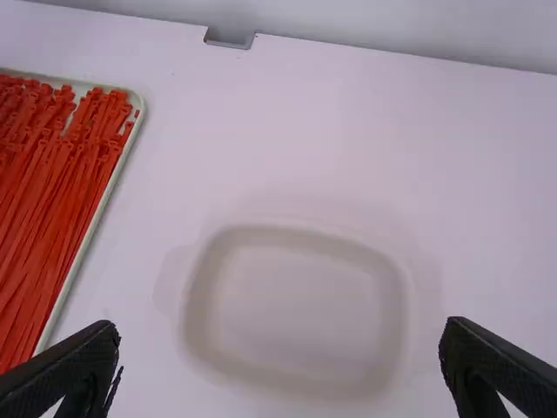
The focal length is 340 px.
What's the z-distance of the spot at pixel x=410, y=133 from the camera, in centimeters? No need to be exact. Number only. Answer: 38
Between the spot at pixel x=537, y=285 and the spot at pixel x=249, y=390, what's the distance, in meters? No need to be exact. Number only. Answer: 0.28
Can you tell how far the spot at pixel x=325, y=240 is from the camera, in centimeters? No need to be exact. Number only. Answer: 32
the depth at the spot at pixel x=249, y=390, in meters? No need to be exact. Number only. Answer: 0.26
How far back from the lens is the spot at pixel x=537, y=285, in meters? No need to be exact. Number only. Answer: 0.32
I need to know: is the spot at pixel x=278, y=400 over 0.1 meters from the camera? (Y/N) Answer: Y
